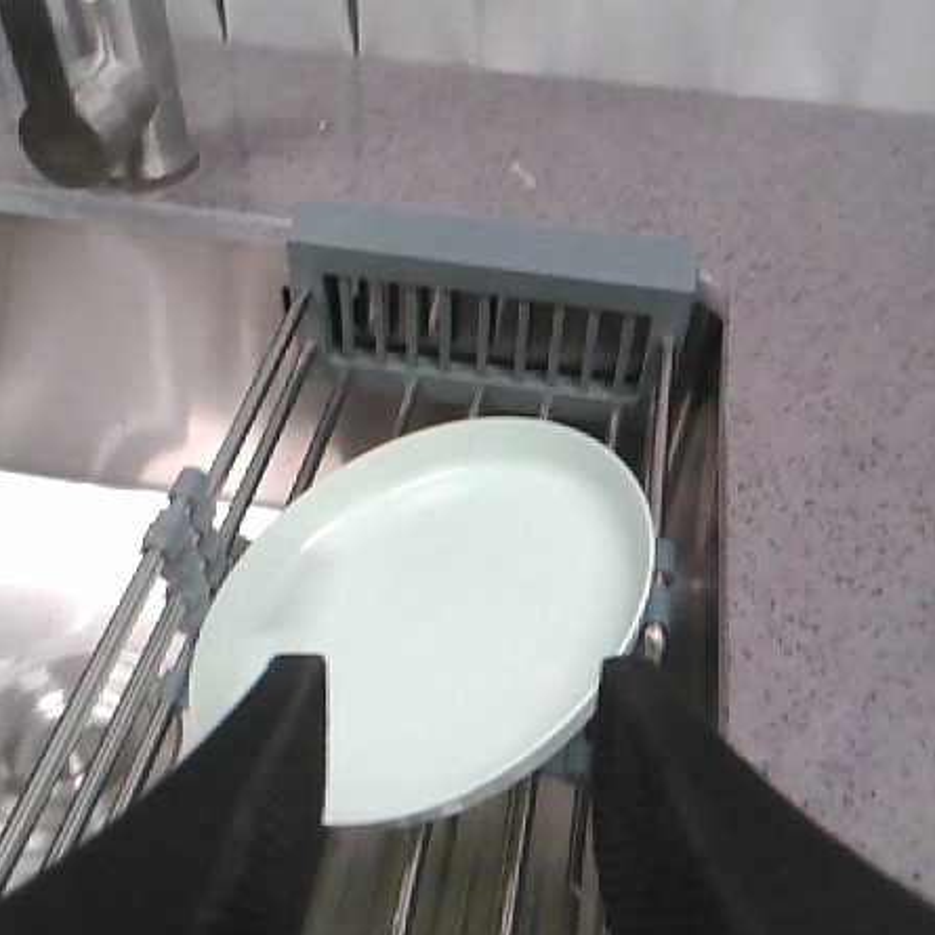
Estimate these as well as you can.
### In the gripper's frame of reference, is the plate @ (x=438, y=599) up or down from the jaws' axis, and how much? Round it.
Down: 4 inches.

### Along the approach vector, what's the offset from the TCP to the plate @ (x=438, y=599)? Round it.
9 inches.

